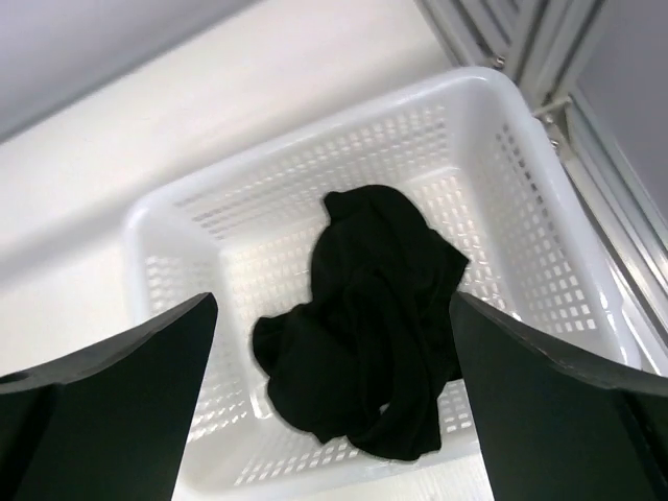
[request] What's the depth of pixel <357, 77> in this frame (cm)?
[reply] Pixel <357, 77> sits about 45.2 centimetres away.
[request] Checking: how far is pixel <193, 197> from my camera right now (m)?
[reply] The camera is 0.366 metres from pixel <193, 197>.
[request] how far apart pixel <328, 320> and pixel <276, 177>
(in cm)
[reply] Best guess: 13.9 centimetres.
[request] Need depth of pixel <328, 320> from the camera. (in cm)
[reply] Roughly 32.5 centimetres.
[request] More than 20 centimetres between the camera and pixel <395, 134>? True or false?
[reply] true
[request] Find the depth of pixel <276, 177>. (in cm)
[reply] That's 37.0 centimetres.
